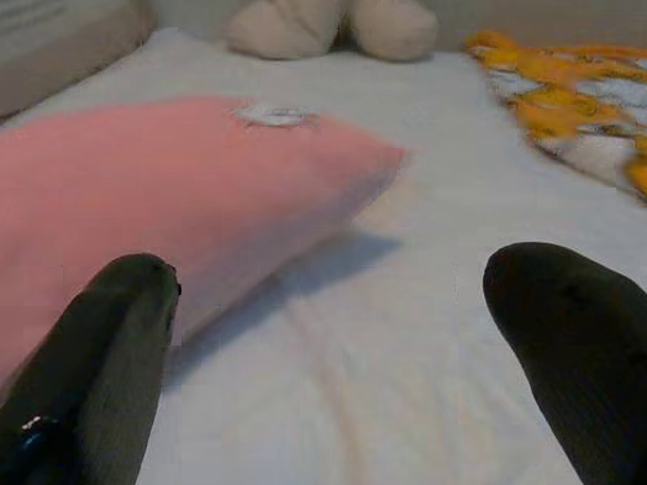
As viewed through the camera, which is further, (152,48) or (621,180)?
(152,48)

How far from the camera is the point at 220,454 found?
0.294m

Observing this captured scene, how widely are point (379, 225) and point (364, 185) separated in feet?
0.411

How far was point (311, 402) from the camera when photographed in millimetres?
329

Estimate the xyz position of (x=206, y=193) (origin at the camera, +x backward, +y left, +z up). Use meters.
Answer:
(-0.317, 0.075, 0.031)

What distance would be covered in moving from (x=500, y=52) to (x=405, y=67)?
218mm

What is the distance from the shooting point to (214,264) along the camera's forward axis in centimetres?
31.6

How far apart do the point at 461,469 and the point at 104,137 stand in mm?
303

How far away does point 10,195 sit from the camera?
0.268 metres

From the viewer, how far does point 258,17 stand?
105.3cm

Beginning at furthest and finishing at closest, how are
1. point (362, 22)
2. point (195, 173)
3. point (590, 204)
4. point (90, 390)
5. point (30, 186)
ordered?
point (362, 22) → point (590, 204) → point (195, 173) → point (30, 186) → point (90, 390)

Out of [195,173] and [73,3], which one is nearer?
[195,173]

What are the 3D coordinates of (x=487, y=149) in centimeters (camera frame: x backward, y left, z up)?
(-70.8, -22.4, 12.8)

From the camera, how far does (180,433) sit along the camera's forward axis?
11.93 inches

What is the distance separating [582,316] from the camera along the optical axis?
0.255ft

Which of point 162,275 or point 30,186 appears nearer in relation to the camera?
point 162,275

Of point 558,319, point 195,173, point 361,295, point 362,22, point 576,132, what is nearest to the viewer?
point 558,319

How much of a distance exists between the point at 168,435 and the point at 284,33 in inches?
36.48

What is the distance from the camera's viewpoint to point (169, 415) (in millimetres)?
312

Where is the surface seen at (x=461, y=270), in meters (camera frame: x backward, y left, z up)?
(-0.460, -0.123, -0.026)

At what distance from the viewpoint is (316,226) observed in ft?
1.244

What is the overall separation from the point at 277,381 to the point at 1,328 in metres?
0.171

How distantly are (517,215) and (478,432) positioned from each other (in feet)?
0.989
